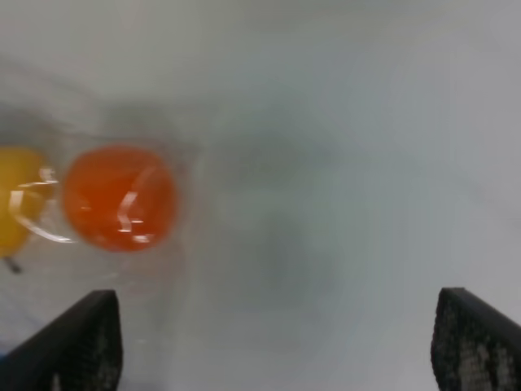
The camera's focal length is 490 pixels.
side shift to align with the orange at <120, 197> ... 4in left
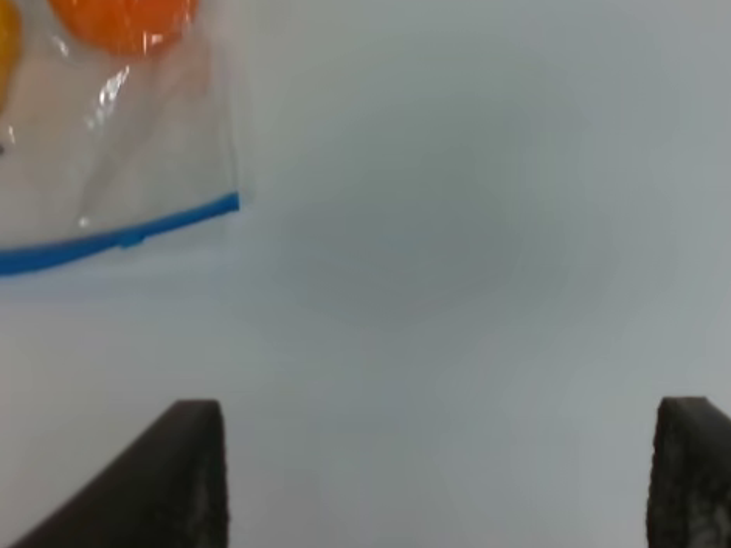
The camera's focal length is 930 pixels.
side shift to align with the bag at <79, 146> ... 7in left
